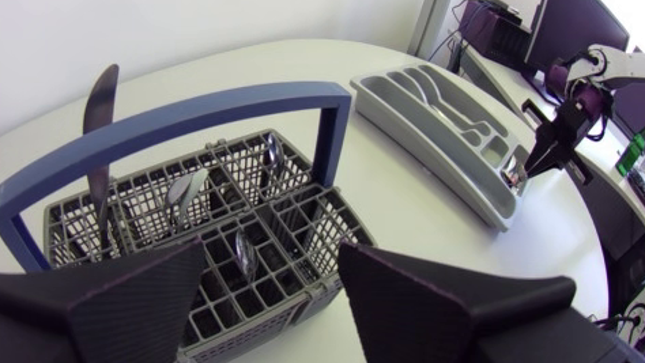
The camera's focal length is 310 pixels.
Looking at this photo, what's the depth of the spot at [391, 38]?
114.1 centimeters.
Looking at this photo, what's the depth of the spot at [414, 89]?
58.7 centimeters.
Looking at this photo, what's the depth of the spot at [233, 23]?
61.1 centimeters.
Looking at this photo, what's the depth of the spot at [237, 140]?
25.7 centimeters.
